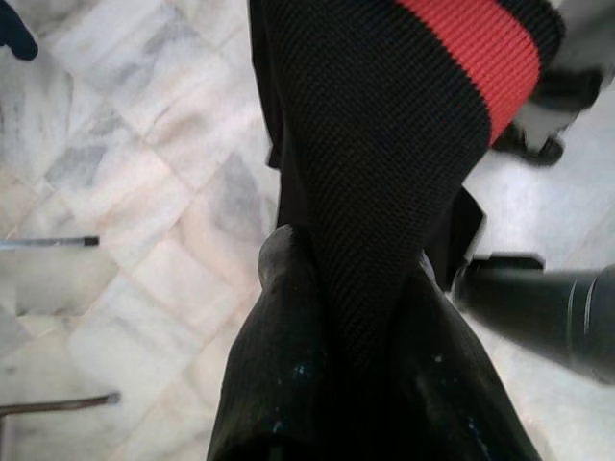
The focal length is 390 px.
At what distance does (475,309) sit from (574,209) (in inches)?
17.94

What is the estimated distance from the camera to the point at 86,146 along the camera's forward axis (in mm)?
953

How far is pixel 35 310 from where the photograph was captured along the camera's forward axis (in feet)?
3.22

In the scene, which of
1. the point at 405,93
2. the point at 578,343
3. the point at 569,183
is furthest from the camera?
the point at 569,183

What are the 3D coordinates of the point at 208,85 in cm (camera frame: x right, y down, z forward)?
(-22.9, -33.1, 88.7)

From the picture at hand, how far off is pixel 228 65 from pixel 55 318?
747 mm

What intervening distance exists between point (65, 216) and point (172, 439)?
596mm

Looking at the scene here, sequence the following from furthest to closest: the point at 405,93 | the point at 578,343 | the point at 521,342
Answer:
the point at 521,342 > the point at 578,343 > the point at 405,93

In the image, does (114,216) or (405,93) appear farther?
(114,216)

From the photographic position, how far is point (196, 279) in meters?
0.89

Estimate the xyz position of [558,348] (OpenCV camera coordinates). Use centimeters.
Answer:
(18.8, 8.8, 29.2)

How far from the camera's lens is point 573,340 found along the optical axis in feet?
0.90

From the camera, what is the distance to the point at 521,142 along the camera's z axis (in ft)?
2.13

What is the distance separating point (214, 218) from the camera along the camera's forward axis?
88.2 centimetres

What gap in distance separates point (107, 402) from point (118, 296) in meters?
0.25

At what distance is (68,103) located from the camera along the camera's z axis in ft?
3.16

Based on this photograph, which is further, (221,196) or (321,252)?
(221,196)

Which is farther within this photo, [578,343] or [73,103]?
[73,103]

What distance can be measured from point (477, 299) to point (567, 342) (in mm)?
109

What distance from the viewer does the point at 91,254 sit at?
94.8 centimetres

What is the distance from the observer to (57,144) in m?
0.97

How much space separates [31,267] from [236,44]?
753 millimetres

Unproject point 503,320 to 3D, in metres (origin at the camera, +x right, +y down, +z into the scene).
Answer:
(0.176, 0.081, 0.351)
